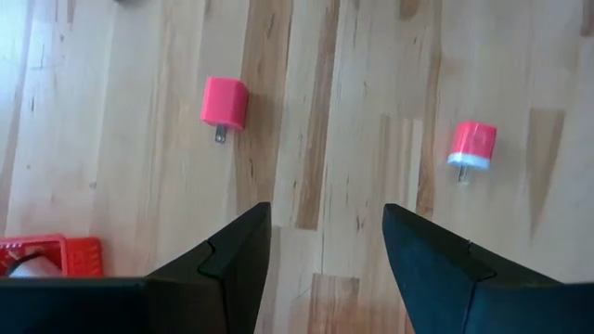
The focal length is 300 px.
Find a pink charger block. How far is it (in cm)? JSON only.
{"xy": [225, 92], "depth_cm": 25.6}
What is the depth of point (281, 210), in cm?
28.3
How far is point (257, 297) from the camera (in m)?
0.088
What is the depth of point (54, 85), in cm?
30.2
